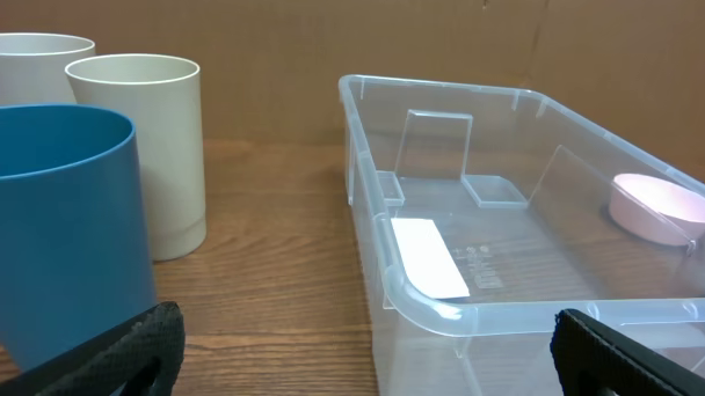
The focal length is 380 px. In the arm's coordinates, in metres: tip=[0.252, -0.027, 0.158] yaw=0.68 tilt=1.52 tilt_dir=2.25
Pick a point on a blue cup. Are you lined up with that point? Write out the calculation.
Blue cup: at (77, 287)
Where the gripper would land if lowered vertically: below the image
Gap right in the image ≈ -0.145 m
Gap up in the image ≈ 0.077 m
Image right, in the arm's axes = (cos(yaw), sin(yaw)) = (cos(0.68), sin(0.68)) = (0.778, 0.629)
Image up, in the arm's axes = (-sin(yaw), cos(yaw)) = (-0.629, 0.778)
Move = gap right × image right + gap up × image up = -0.145 × (0.778, 0.629) + 0.077 × (-0.629, 0.778) = (-0.161, -0.031) m
Target = tip + move = (0.252, -0.027) + (-0.161, -0.031) = (0.091, -0.058) m
Length of the move = √((-0.161)² + (-0.031)²) = 0.164 m
Lined up (within 0.02 m)? 0.164 ≥ 0.02, so no
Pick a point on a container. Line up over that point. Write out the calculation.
Container: at (494, 244)
Where the gripper would land if lowered vertically: below the image
Gap right in the image ≈ 0.154 m
Gap up in the image ≈ 0.262 m
Image right, in the arm's axes = (cos(yaw), sin(yaw)) = (cos(0.68), sin(0.68)) = (0.778, 0.629)
Image up, in the arm's axes = (-sin(yaw), cos(yaw)) = (-0.629, 0.778)
Move = gap right × image right + gap up × image up = 0.154 × (0.778, 0.629) + 0.262 × (-0.629, 0.778) = (-0.045, 0.301) m
Target = tip + move = (0.252, -0.027) + (-0.045, 0.301) = (0.207, 0.274) m
Length of the move = √((-0.045)² + 0.301²) = 0.304 m
Lined up already (within 0.02 m)? 0.304 ≥ 0.02, so no
